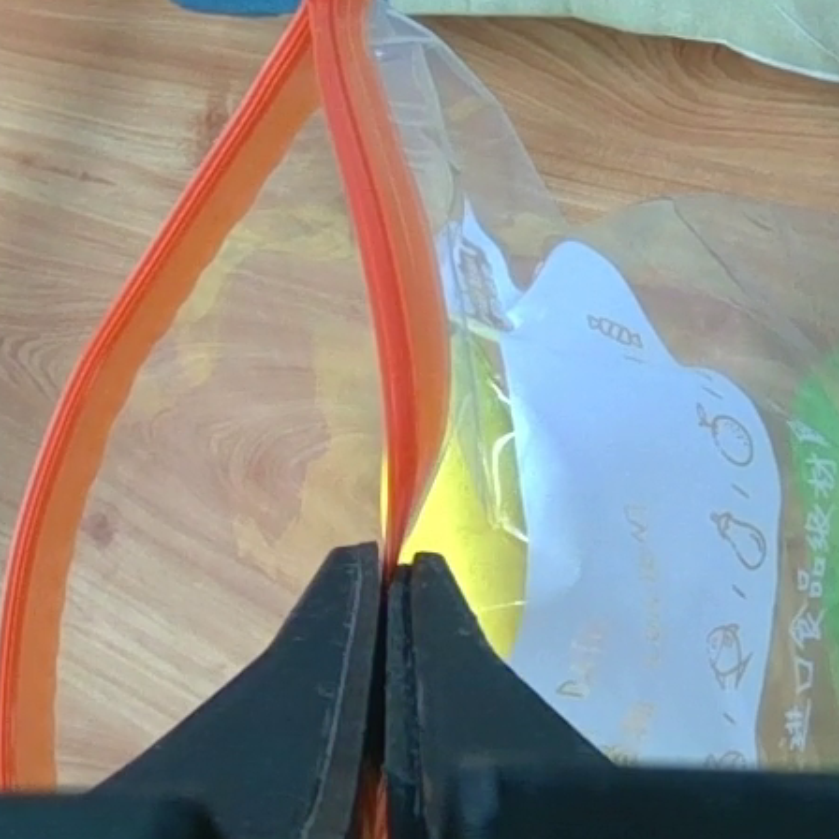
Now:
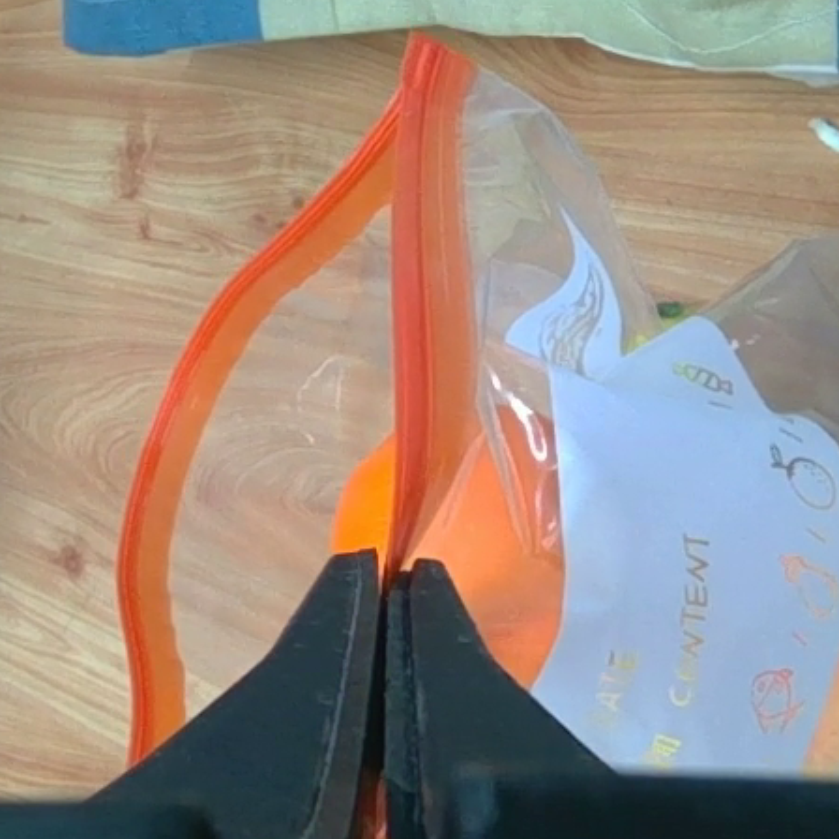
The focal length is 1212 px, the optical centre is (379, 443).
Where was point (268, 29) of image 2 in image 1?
[395, 2]
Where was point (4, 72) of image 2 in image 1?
[81, 29]
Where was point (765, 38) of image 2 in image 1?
out of view
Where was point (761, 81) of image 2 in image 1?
out of view
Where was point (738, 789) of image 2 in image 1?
on the gripper
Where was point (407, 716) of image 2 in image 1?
on the gripper
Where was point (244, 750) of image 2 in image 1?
on the gripper
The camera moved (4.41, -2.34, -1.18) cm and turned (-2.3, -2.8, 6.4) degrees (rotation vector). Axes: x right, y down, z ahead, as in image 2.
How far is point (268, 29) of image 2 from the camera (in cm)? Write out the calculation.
Same point in image 1: (395, 2)
Lens distortion: small
Corrected for the turn = (395, 2) rotated by (2.3, 2.8, -6.4) degrees = (402, -57)
Shift in x = 402 - 268 = 134 px
Pixels from centre = 402 - 379 = 23 px
Depth = (focal length × move right - pixels from centre × move ahead) / shift = (1212 × 4.41 - 23 × (-1.18)) / 134 = (5344.92 - (-27.14)) / 134 = 5372.06 / 134 = 40.1 cm
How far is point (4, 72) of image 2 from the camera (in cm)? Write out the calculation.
Same point in image 1: (81, 29)
Lens distortion: small
Corrected for the turn = (81, 29) rotated by (2.3, 2.8, -6.4) degrees = (92, 12)
Shift in x = 92 - 4 = 88 px
Pixels from centre = 92 - 379 = -287 px
Depth = (focal length × move right - pixels from centre × move ahead) / shift = (1212 × 4.41 - (-287) × (-1.18)) / 88 = (5344.92 - 338.66) / 88 = 5006.26 / 88 = 56.9 cm
